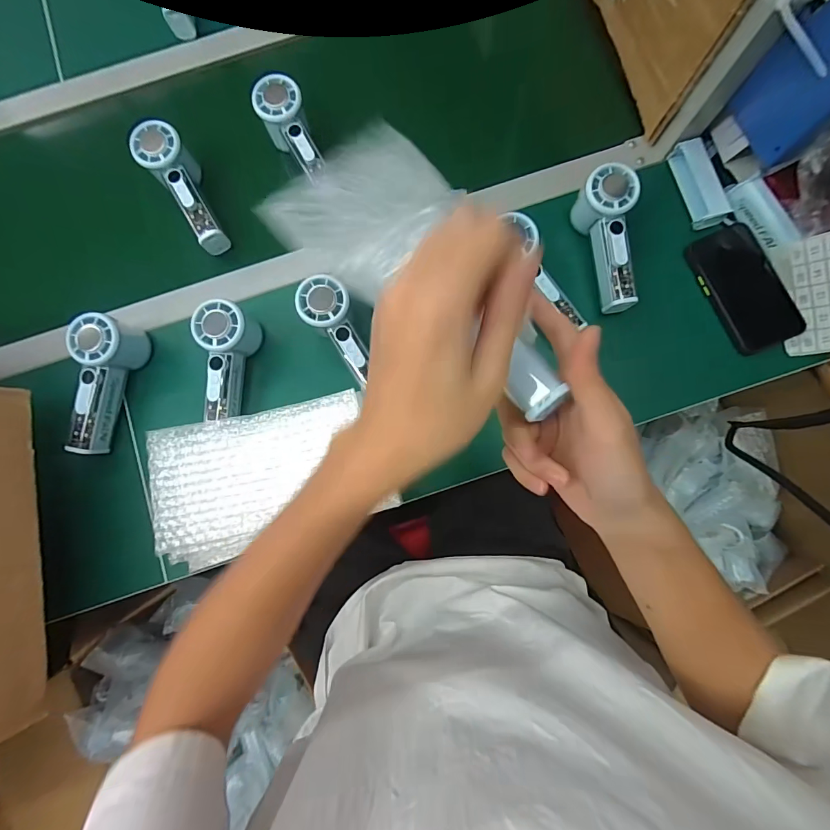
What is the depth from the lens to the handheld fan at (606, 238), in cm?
44.5
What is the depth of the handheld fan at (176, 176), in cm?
48.5
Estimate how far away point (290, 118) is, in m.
0.464
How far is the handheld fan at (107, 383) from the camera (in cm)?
44.5
